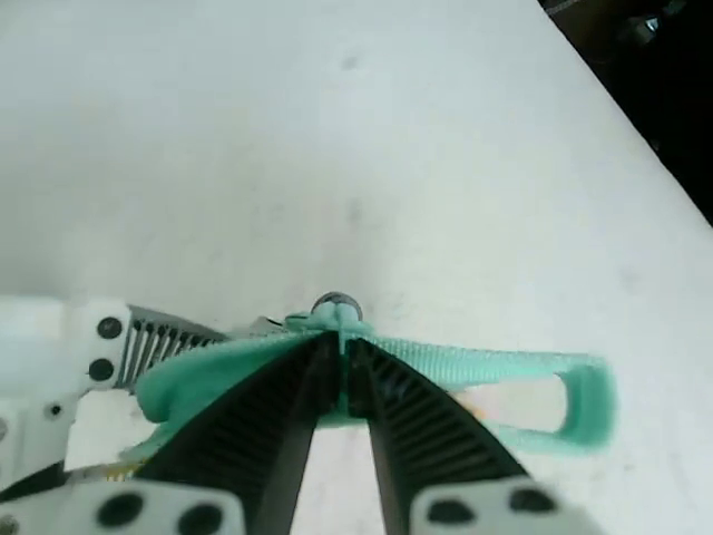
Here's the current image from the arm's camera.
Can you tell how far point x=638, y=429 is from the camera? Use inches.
Depth: 14.1 inches.
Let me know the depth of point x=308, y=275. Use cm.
Estimated at 32.6 centimetres.
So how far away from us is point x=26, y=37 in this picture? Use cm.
That's 32.0 centimetres.
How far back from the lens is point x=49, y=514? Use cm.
Point x=49, y=514 sits about 7.1 centimetres away.
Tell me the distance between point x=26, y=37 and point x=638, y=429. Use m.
Around 0.490 metres, point to point.
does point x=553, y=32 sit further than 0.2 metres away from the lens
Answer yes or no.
Yes.
